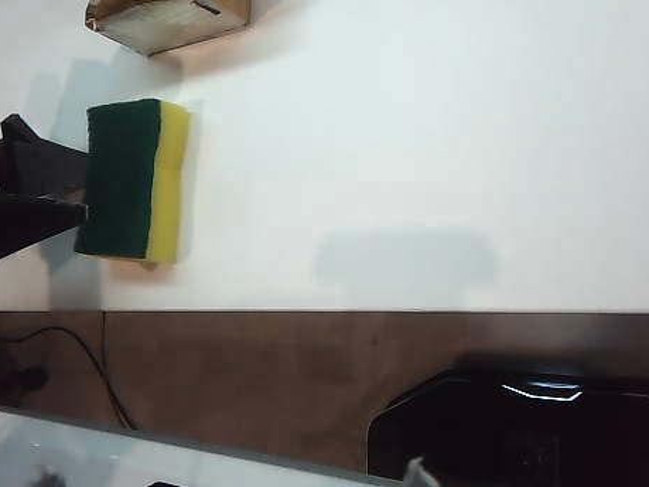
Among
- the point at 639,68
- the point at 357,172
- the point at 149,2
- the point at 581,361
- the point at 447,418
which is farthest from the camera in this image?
the point at 447,418

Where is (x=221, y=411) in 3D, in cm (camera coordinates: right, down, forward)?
(-21.4, 34.7, 133.6)

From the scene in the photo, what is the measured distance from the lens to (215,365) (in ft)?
4.443

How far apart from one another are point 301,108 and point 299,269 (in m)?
0.094

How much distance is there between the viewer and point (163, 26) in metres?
0.403

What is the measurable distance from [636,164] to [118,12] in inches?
11.87

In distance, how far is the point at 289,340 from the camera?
125.2 centimetres

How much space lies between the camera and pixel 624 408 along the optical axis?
34.79 inches

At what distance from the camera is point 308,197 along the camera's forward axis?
36.3 centimetres

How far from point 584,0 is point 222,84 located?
0.218m

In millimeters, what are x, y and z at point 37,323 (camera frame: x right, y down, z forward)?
(-779, 217, 1727)

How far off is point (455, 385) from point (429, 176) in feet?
2.526

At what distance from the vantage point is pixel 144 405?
1468 mm

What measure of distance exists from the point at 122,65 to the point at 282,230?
0.202 metres

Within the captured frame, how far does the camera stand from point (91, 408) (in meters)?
1.573

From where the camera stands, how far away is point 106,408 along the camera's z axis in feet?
5.058

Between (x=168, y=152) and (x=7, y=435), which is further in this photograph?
(x=7, y=435)

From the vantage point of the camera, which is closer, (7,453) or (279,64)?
(279,64)

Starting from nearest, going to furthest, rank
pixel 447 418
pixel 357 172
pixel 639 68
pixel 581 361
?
pixel 639 68 < pixel 357 172 < pixel 581 361 < pixel 447 418

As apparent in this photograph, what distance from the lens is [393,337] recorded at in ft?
3.703

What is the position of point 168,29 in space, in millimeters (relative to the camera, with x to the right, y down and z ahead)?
(-100, -138, 408)

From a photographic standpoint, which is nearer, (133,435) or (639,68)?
(639,68)

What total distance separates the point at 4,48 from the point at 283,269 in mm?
382
